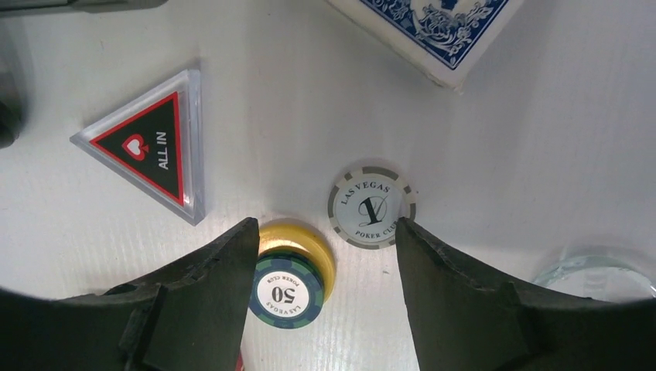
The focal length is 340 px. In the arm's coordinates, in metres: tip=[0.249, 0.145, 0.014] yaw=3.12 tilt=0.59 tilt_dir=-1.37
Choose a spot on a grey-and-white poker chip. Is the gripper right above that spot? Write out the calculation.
Grey-and-white poker chip: pixel (372, 195)
Spot straight below the gripper: (330, 214)
Error right in the image ≈ 0.019 m
Error up in the image ≈ 0.010 m
Image right, in the arm's axes = (cos(yaw), sin(yaw)) = (cos(3.12), sin(3.12)) = (-1.000, 0.022)
Image up, in the arm's axes = (-sin(yaw), cos(yaw)) = (-0.022, -1.000)
Move = error right · image right + error up · image up = 0.019 · (-1.000, 0.022) + 0.010 · (-0.022, -1.000) = (-0.019, -0.010) m
Goal = tip + move = (0.249, 0.145) + (-0.019, -0.010) = (0.230, 0.135) m
Length of the move = √((-0.019)² + (-0.010)²) = 0.021 m
Lined up (within 0.02 m)? 0.021 ≥ 0.02, so no
